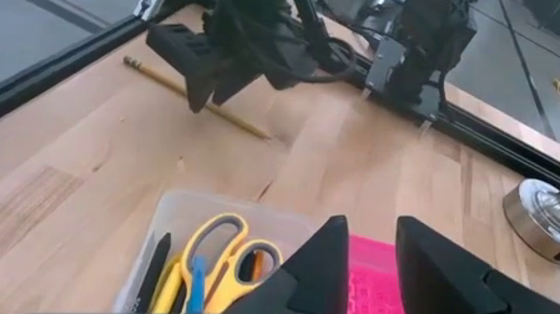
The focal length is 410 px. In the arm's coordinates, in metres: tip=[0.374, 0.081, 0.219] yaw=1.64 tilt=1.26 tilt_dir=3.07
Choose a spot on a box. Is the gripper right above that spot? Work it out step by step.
Box: pixel (372, 267)
Going straight down, the gripper lands: below the image
Offset right in the image ≈ 0.119 m
Offset up in the image ≈ 0.175 m
Image right, in the arm's axes = (cos(yaw), sin(yaw)) = (cos(1.64), sin(1.64)) = (-0.069, 0.998)
Image up, in the arm's axes = (-sin(yaw), cos(yaw)) = (-0.998, -0.069)
Move = offset right × image right + offset up × image up = 0.119 × (-0.069, 0.998) + 0.175 × (-0.998, -0.069) = (-0.183, 0.107) m
Goal = tip + move = (0.374, 0.081) + (-0.183, 0.107) = (0.191, 0.188) m
Length of the move = √((-0.183)² + 0.107²) = 0.212 m
Lined up (within 0.02 m)? 0.212 ≥ 0.02, so no
